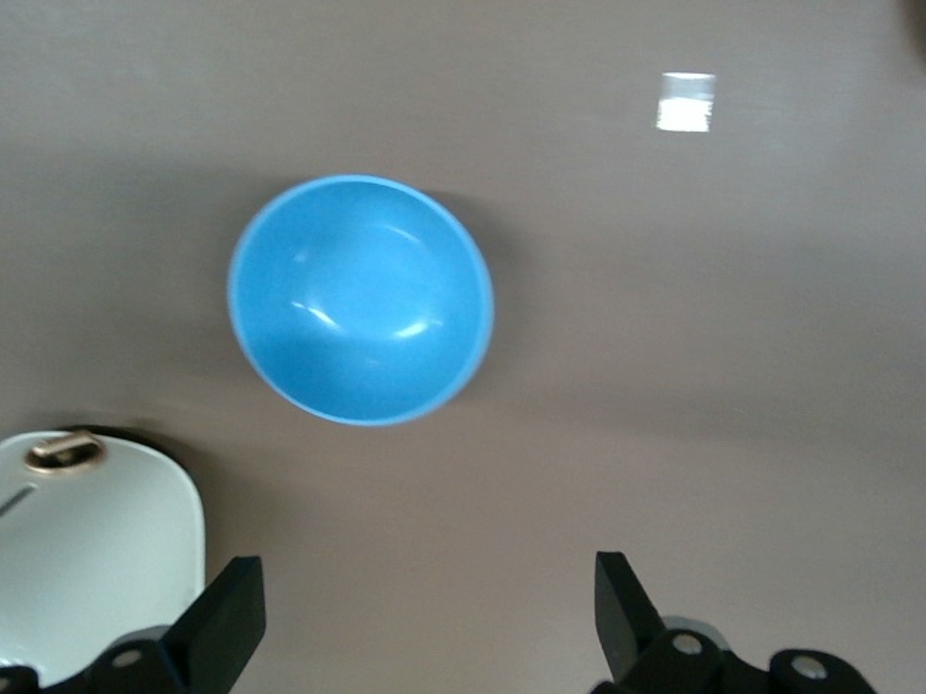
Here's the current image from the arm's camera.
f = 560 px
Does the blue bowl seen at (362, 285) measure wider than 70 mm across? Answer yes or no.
yes
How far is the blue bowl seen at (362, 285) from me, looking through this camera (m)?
0.33
